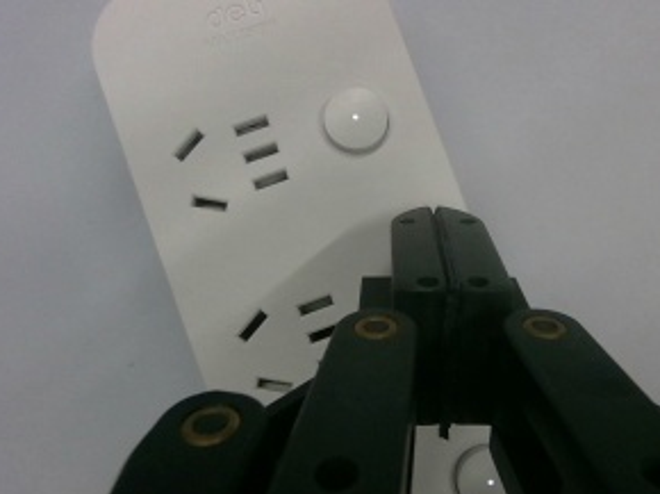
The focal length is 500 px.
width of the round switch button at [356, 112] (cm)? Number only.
1.4

